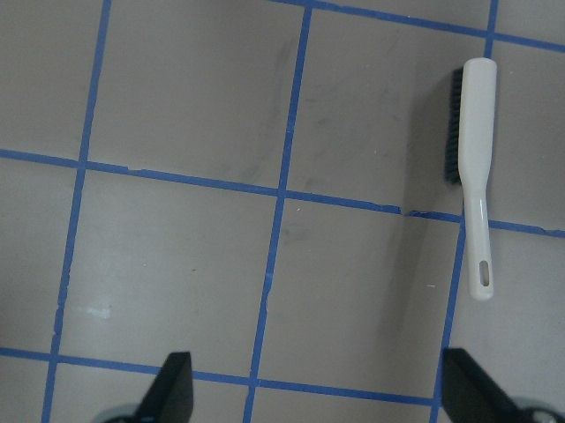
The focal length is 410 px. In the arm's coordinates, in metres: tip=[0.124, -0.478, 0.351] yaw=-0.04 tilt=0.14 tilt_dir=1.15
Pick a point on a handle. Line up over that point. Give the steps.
Handle: at (479, 262)
Spot straight below the gripper: (280, 269)
Gap right in the picture ≈ 0.218 m
Gap up in the picture ≈ 0.010 m
Picture right, in the arm's axes = (cos(yaw), sin(yaw)) = (cos(-0.04), sin(-0.04)) = (0.999, -0.040)
Picture up, in the arm's axes = (-sin(yaw), cos(yaw)) = (0.040, 0.999)
Move = gap right · picture right + gap up · picture up = 0.218 · (0.999, -0.040) + 0.010 · (0.040, 0.999) = (0.218, 0.001) m
New position = tip + move = (0.124, -0.478) + (0.218, 0.001) = (0.342, -0.477) m
Distance to move = √(0.218² + 0.001²) = 0.218 m
Lined up to begin with (within 0.02 m)? 0.218 ≥ 0.02, so no
